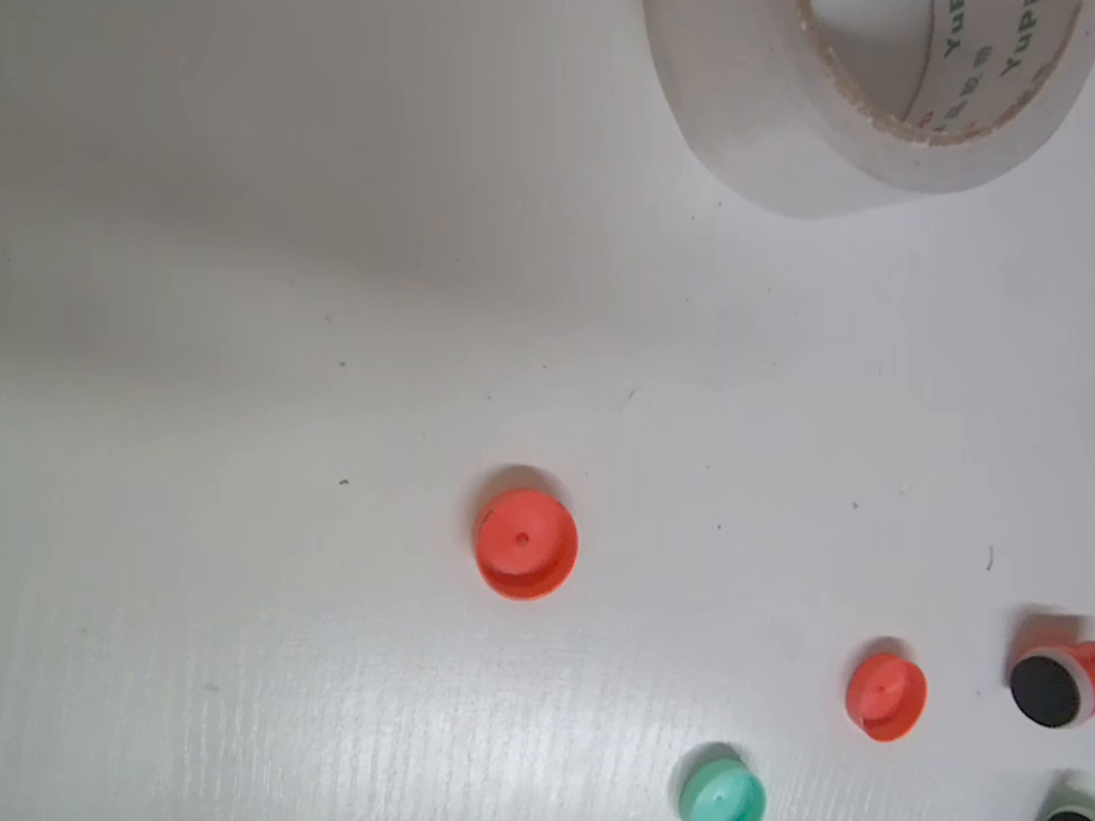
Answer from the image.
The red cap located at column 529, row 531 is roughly 2.6 cm across.
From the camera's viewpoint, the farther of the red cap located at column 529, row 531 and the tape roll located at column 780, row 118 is the red cap.
